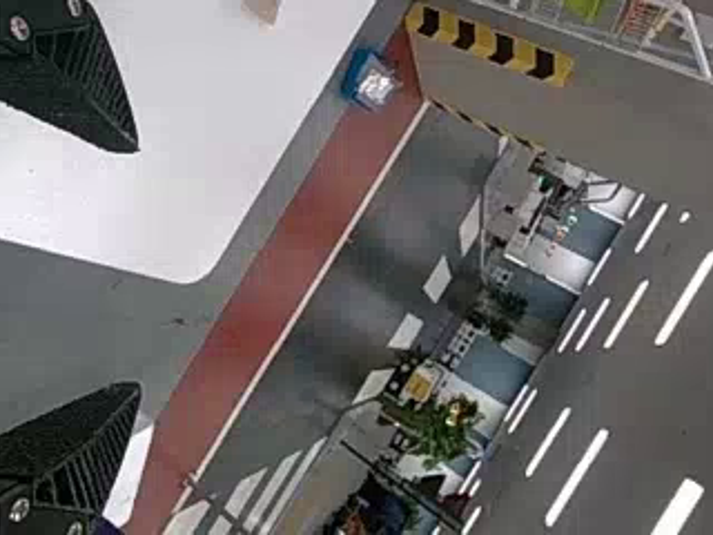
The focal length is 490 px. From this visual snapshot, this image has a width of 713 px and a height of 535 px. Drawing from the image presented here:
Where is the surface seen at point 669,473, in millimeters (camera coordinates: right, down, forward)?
(2383, 1576, 3817)

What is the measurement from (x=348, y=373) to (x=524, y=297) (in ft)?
31.555

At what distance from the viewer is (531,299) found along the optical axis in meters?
13.649

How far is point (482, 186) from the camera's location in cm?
640.6

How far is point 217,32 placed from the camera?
1.167ft

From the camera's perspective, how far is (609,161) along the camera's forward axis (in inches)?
99.52

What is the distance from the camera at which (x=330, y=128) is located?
2.246 m

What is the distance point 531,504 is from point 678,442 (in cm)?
322.6

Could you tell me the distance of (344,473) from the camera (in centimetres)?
852.0

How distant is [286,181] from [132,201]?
1.821 metres

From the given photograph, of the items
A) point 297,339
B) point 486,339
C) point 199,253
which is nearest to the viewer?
point 199,253

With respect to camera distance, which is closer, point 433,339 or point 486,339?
point 433,339

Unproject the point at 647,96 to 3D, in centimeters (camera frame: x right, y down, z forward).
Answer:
(115.7, -68.1, 198.4)

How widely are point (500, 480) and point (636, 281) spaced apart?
4514 mm

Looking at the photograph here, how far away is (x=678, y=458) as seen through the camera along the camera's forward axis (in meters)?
3.834

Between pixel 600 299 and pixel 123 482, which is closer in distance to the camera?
pixel 123 482

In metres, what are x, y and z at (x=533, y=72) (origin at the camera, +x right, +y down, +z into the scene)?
(0.773, -0.856, 2.156)

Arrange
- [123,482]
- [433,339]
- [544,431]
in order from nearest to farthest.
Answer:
1. [123,482]
2. [544,431]
3. [433,339]

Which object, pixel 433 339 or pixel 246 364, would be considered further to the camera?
pixel 433 339

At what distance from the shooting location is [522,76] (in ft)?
7.403

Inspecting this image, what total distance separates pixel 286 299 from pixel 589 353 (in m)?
7.749

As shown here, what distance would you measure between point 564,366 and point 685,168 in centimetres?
886.6

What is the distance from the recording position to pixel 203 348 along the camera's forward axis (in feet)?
7.556
